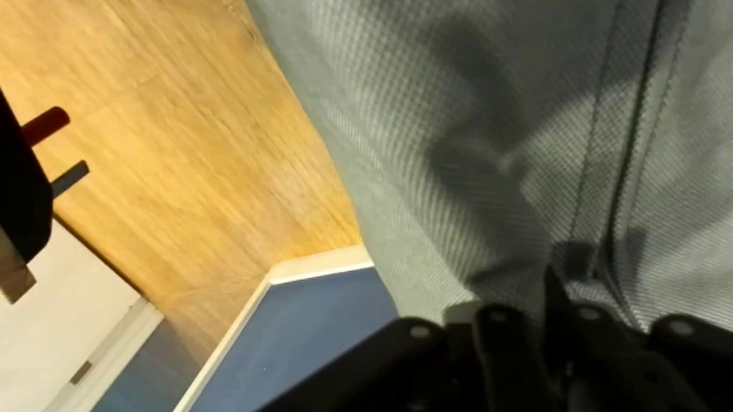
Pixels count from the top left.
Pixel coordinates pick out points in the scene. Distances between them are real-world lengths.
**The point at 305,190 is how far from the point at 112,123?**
Roughly 55 cm in a straight line.

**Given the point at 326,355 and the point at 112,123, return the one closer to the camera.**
The point at 326,355 is closer.

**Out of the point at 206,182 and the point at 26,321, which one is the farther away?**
The point at 26,321 is farther.

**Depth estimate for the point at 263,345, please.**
140 cm from the camera.

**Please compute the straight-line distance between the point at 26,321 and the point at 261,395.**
The distance is about 109 cm.

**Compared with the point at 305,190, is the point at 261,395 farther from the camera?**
no

